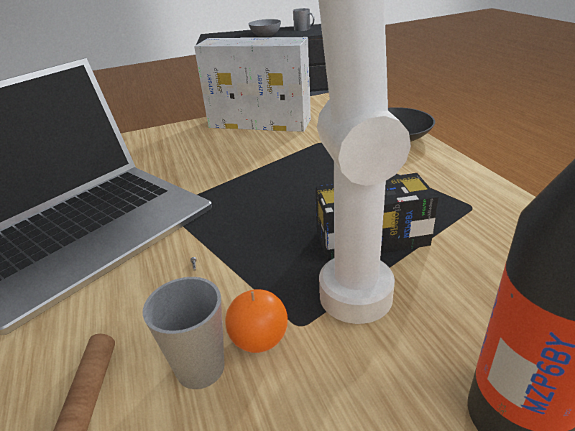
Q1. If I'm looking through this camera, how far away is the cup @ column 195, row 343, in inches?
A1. Approximately 13.9 in.

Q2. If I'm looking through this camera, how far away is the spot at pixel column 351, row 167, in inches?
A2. Approximately 13.5 in.

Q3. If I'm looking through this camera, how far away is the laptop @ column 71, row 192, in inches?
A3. Approximately 26.7 in.

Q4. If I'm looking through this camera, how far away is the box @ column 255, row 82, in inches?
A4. Approximately 32.4 in.

